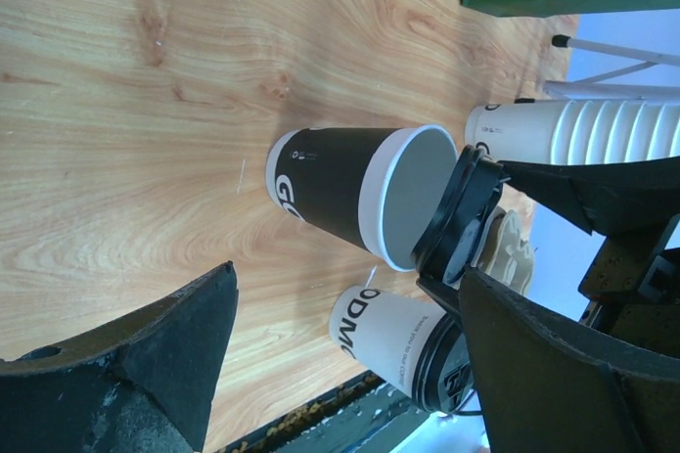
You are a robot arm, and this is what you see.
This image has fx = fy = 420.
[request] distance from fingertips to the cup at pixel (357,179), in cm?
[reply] About 9.5 cm from the cup at pixel (357,179).
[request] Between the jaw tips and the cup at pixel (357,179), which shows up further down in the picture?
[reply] The jaw tips are further down in the picture.
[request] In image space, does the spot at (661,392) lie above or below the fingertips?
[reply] The spot at (661,392) appears below the fingertips in the camera image.
